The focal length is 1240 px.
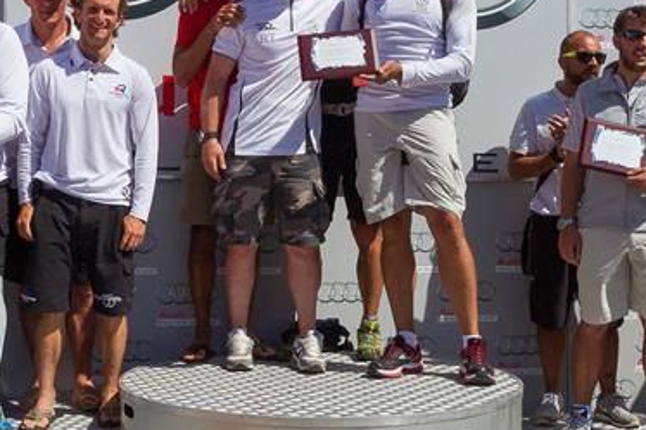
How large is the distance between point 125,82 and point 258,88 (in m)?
0.54

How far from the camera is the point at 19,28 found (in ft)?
17.3

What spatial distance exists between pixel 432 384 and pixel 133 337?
5.93ft

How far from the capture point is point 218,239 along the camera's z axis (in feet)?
17.8

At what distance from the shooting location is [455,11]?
4.89 m

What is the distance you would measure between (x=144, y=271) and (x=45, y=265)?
1.23 meters

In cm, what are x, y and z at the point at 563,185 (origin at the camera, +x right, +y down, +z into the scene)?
(98, -12, 512)

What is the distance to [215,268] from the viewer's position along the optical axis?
230 inches

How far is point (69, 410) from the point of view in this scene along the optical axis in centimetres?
514

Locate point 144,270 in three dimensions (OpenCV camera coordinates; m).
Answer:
(-0.86, 0.27, 5.96)

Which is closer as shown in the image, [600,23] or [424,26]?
[424,26]

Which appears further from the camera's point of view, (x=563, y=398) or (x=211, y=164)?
(x=563, y=398)

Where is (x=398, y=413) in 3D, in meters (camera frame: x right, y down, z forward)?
(0.25, 0.67, 4.25)

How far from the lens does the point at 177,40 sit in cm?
564

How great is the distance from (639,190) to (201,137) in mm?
1813

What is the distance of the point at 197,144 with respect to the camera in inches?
223

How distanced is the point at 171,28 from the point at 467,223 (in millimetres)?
1746

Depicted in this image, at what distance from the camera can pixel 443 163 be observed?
4945mm

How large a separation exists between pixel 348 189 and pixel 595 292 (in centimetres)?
111

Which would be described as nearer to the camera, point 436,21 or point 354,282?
point 436,21

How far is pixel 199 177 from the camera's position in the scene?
5710 mm
